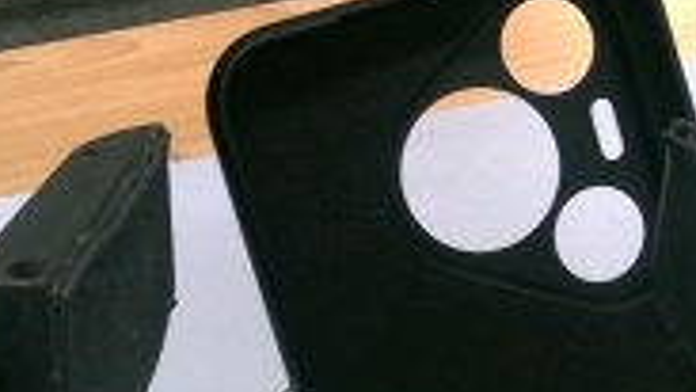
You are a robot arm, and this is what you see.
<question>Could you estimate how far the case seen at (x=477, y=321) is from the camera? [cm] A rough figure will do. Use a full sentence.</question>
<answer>The distance from the camera to the case seen at (x=477, y=321) is 15 cm.</answer>
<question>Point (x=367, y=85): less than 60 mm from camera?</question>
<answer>Nope.</answer>
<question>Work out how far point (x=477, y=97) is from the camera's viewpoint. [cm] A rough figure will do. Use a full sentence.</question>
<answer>Point (x=477, y=97) appears at a camera distance of 29 cm.</answer>
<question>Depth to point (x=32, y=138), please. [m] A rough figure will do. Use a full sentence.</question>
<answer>The distance between the lens and point (x=32, y=138) is 0.31 m.</answer>
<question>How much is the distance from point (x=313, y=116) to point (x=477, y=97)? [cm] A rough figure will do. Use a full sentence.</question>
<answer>Going straight from point (x=313, y=116) to point (x=477, y=97) covers 16 cm.</answer>
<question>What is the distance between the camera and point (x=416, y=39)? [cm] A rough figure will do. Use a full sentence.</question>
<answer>Relative to the camera, point (x=416, y=39) sits at a depth of 14 cm.</answer>
